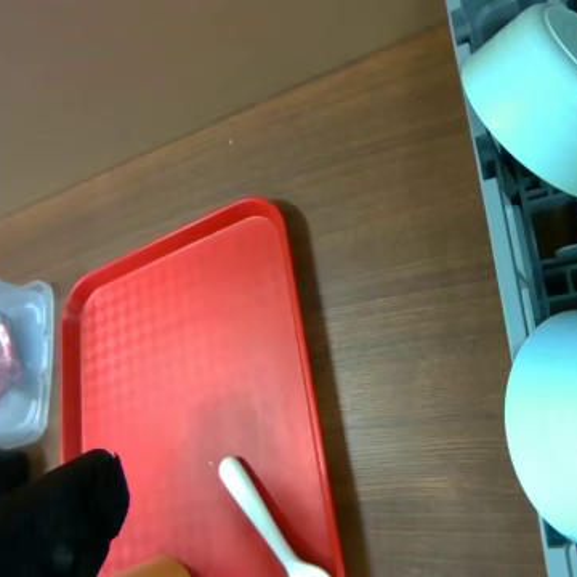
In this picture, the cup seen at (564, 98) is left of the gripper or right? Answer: Right, judging by the image.
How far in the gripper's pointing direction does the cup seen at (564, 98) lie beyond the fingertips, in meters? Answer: About 0.199 m, forward only.
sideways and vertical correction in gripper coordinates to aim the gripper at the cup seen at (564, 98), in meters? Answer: Move 0.097 m right and 0.050 m up.
